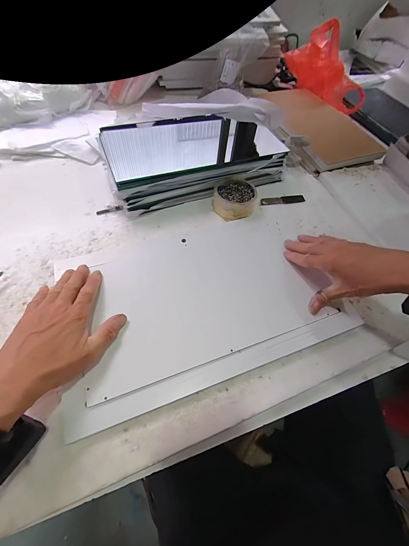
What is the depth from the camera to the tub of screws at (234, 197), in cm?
48.8
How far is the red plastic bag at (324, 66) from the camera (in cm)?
76.7
